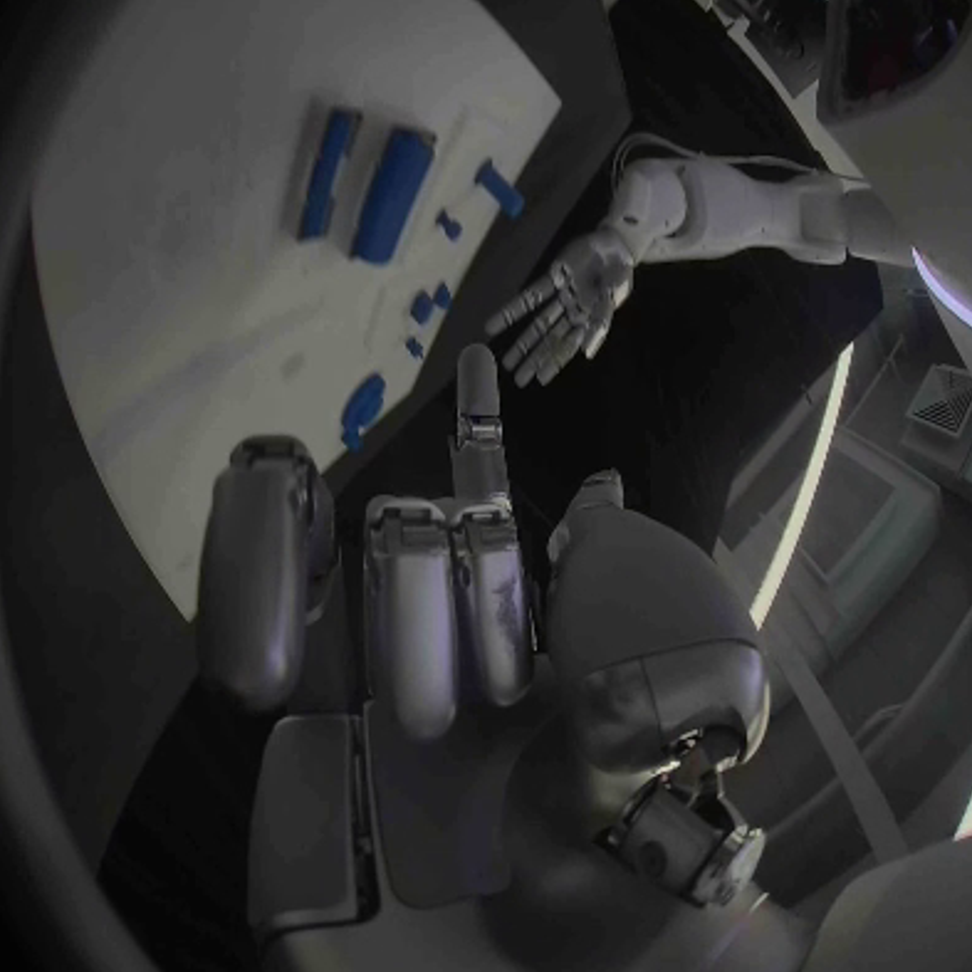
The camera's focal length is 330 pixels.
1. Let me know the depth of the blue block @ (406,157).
0.140 m
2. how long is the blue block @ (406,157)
0.067 m
